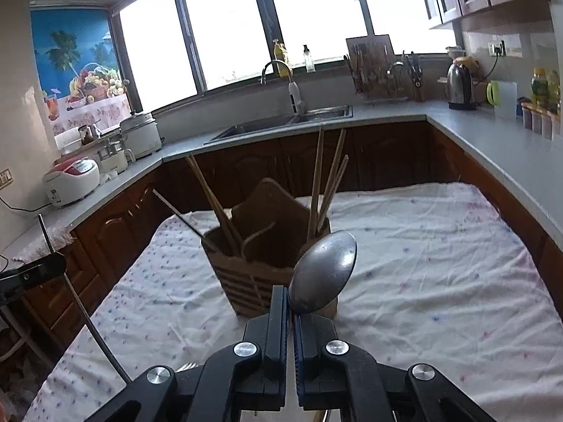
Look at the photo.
If only the left half of the picture were blacked out, would the wall outlet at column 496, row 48 be mostly blacked out too?
=> No
Which of the image's two halves, left or right, should you print if you want the wall outlet out of the print?
=> Left
